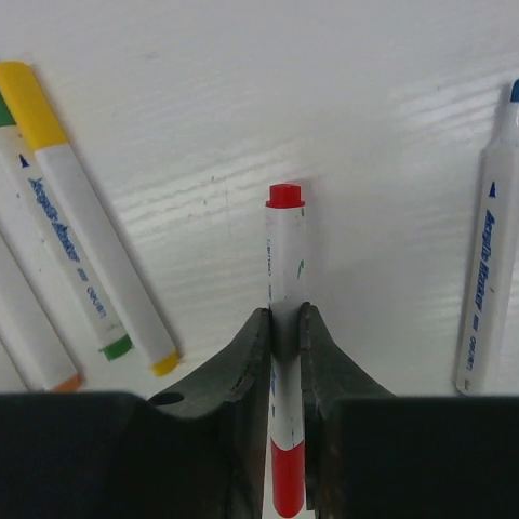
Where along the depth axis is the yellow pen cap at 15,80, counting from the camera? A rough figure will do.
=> 14 cm
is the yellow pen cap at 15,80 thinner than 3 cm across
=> yes
